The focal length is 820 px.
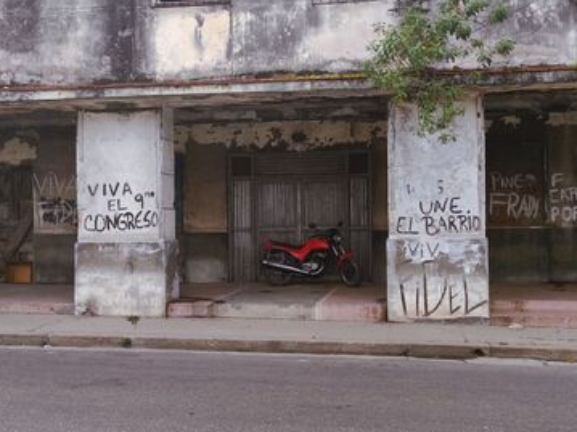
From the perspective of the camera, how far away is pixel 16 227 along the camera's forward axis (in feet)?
54.9

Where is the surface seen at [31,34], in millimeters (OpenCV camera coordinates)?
(-3964, -2805, 12789)

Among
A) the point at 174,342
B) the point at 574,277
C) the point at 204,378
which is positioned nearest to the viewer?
the point at 204,378

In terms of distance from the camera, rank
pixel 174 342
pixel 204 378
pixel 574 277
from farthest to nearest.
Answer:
pixel 574 277, pixel 174 342, pixel 204 378

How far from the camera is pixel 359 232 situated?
15367mm

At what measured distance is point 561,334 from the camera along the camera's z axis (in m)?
10.7

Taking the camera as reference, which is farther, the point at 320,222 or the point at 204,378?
the point at 320,222

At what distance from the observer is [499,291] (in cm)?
1353

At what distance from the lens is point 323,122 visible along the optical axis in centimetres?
1532

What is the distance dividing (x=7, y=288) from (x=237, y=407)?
32.3ft

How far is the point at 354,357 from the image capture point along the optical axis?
393 inches

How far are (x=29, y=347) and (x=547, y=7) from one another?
8399 millimetres

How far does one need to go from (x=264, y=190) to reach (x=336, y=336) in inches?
216

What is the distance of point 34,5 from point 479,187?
732 cm

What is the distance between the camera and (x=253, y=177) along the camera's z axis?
51.6 feet

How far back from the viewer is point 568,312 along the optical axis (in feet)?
38.9

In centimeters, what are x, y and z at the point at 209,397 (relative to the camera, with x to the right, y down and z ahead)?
(-71, 165, 752)

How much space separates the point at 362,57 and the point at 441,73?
125 cm

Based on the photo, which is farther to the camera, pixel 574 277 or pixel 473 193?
pixel 574 277

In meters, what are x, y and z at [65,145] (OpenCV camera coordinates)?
(-4.34, -1.38, 16.16)

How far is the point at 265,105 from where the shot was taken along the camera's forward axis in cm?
1310

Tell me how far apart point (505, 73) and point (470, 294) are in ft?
10.3

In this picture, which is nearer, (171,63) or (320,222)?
(171,63)
